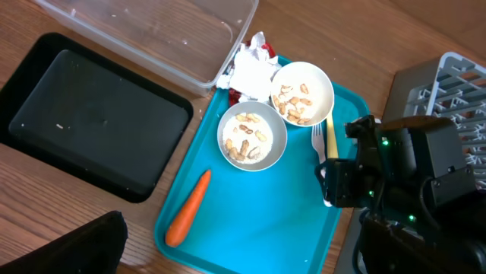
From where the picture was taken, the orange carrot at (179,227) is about 15.7 inches away.
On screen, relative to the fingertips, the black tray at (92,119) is higher.
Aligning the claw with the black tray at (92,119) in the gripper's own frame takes 10.2 inches left and 3.3 inches down.
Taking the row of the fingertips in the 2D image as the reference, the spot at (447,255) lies below it.
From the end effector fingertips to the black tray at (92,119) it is 16.5 inches.
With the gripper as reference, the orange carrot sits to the left.
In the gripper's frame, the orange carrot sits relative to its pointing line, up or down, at 9.2 inches down.
